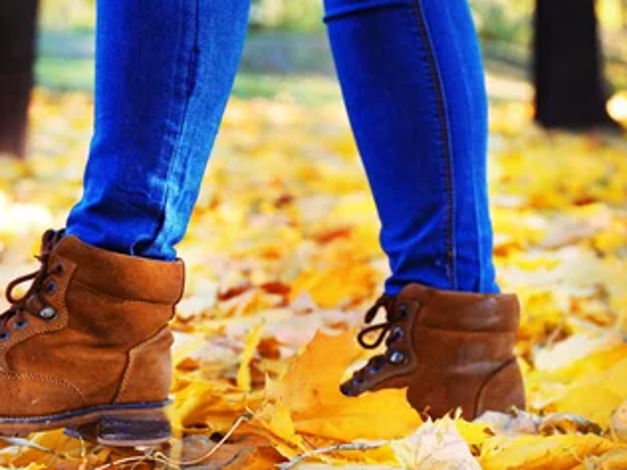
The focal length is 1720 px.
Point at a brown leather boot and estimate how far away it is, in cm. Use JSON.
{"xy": [52, 355], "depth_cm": 146.9}
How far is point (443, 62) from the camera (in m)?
1.533
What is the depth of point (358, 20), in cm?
154.5
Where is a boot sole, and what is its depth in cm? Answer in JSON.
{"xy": [78, 421], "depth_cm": 148.3}
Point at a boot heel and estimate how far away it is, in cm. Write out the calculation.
Pixel: (135, 429)
Edges: (96, 431), (171, 427)
Apparent span = √((171 - 96)² + (431 - 427)²) = 75 px
Physical span ≈ 6.4 cm
Distance from the camera = focal length · physical span / apparent span = 1720 · 6.4 / 75 = 146.8 cm
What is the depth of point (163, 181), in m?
1.440
